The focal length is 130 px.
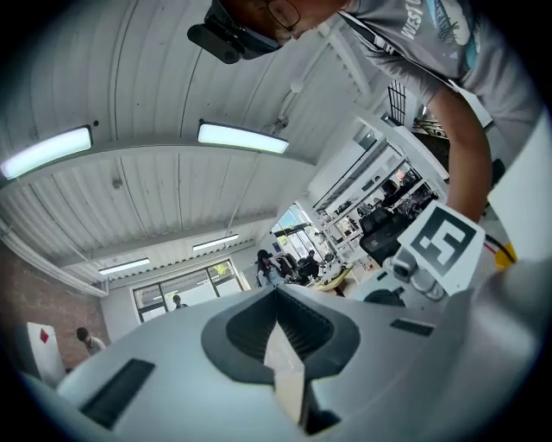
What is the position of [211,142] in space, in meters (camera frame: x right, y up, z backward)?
(-0.662, 0.823, -1.192)

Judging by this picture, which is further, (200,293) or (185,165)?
(200,293)

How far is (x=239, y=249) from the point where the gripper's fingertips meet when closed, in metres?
5.288

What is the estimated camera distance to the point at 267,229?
500.1 cm

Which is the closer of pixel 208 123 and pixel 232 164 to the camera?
pixel 208 123

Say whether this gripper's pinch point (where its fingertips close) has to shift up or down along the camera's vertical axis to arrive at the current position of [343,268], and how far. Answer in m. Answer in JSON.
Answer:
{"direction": "down", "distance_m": 0.640}

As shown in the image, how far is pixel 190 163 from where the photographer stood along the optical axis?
5.222ft

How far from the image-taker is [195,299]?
356.2 cm

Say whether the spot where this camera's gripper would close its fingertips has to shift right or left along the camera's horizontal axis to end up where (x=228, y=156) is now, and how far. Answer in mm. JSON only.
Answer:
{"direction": "left", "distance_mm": 729}

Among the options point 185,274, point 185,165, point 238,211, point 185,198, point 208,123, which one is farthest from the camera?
point 185,274

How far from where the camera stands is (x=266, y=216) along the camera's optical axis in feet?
13.719

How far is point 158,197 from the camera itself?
165.1cm

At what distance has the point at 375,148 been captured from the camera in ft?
5.678

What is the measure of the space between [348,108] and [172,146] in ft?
10.774

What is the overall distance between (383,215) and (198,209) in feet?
9.664

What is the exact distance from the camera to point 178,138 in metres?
1.201

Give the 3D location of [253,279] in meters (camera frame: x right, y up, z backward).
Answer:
(-0.777, -2.160, -4.535)

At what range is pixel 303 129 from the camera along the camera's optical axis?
2.123 m

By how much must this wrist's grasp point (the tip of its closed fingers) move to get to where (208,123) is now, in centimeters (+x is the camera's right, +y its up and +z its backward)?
(-64.1, 99.0, -89.7)

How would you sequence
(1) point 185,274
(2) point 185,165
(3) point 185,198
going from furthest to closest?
(1) point 185,274 → (3) point 185,198 → (2) point 185,165

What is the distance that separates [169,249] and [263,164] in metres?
3.200

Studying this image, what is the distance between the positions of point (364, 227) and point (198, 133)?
1.946 m

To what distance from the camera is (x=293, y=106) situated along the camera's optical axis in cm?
162.7

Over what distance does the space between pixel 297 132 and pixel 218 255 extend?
4.481 metres

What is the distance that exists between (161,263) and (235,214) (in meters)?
2.841

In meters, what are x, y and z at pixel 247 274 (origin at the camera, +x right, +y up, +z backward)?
(-0.974, -1.984, -4.591)
